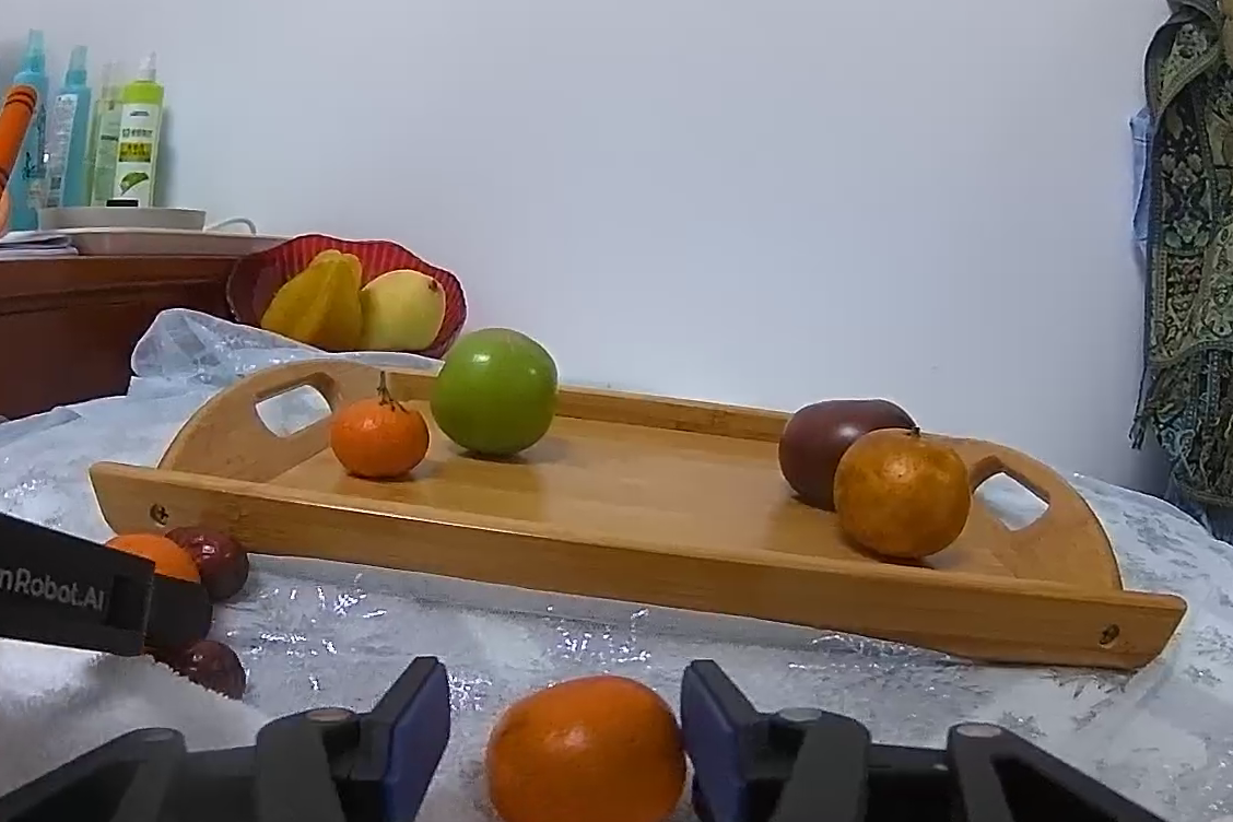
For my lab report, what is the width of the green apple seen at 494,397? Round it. 2 in.
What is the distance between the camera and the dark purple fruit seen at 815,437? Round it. 13 in.
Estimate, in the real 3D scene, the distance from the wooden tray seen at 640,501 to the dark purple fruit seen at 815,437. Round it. 3 in.
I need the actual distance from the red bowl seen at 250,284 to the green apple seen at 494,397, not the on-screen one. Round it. 18 in.
